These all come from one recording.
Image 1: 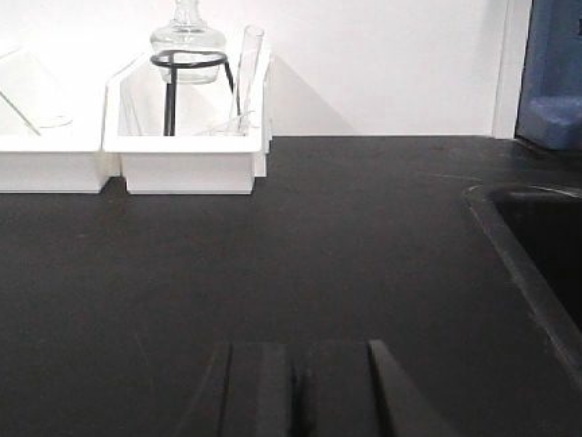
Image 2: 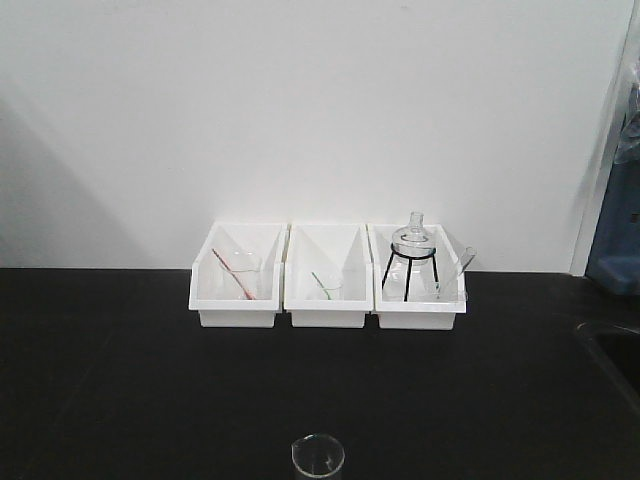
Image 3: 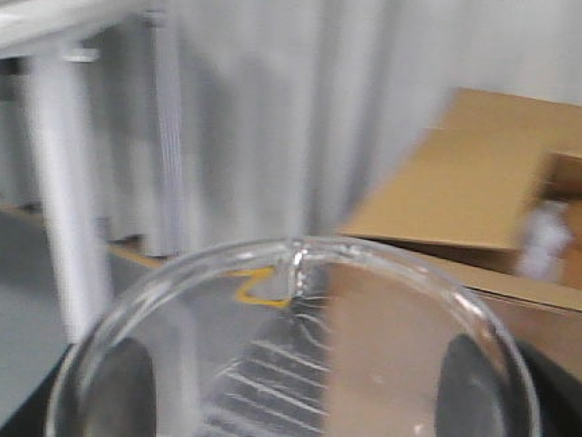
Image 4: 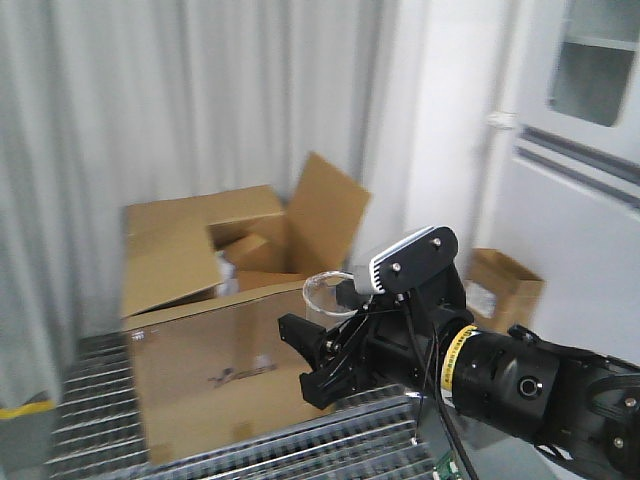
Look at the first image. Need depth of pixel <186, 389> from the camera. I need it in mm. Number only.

392

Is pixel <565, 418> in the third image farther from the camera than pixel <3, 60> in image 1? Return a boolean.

False

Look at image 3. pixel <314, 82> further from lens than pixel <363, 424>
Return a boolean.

True

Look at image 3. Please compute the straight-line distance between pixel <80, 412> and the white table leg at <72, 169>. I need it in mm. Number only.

1211

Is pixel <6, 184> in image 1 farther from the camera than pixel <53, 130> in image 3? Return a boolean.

False

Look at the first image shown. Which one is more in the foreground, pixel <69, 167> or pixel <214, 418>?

pixel <214, 418>

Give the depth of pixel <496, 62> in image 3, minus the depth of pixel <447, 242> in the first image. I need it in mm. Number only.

730

